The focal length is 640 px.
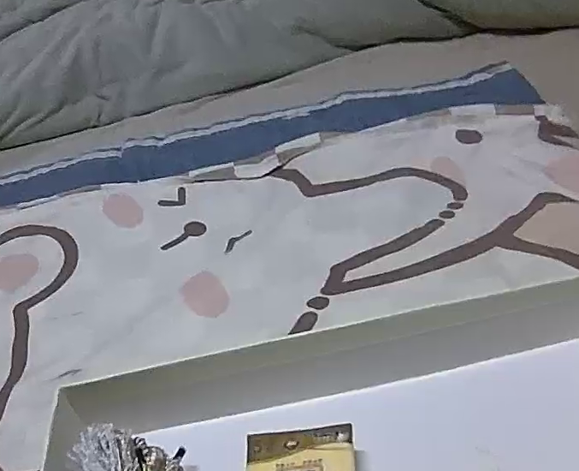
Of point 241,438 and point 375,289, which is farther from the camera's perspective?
point 375,289

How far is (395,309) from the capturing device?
0.40m

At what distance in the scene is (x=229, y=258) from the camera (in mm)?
462

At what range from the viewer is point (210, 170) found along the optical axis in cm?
55.1

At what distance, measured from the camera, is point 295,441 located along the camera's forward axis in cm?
30.2

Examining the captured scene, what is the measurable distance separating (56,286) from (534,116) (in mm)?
427

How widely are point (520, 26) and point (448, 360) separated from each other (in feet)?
1.81

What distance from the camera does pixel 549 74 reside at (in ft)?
2.12

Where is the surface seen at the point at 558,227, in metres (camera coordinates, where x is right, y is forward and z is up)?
(0.189, 0.423, 0.011)

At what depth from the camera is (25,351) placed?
1.350ft

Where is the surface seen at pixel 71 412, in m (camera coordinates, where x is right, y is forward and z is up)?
(-0.119, 0.323, -0.094)

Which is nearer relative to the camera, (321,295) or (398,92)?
(321,295)

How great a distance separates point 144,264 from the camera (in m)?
0.47

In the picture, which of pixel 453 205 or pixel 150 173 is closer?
pixel 453 205

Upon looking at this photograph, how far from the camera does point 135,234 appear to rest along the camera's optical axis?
0.50 m

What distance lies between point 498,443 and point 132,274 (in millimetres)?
284

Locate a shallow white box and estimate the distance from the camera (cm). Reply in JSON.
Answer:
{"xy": [332, 338], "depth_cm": 33.4}

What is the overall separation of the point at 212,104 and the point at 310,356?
1.373ft
